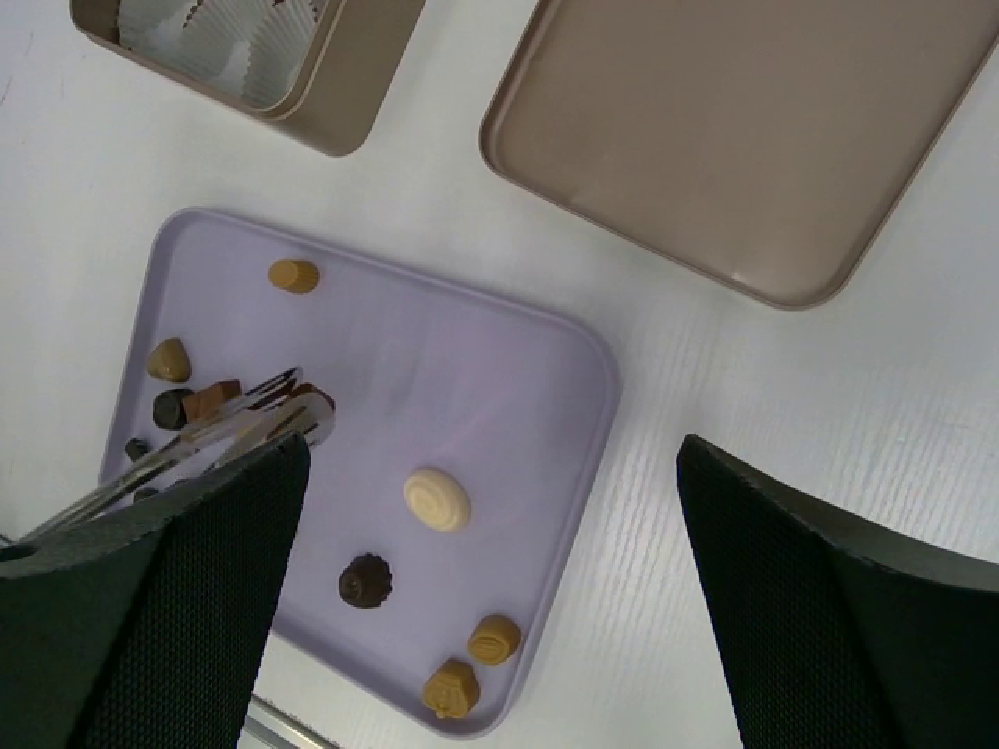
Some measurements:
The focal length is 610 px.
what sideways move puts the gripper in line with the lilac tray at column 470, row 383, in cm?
Left by 1.4 cm.
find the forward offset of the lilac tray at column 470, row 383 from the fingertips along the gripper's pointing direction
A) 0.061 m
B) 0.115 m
B) 0.115 m
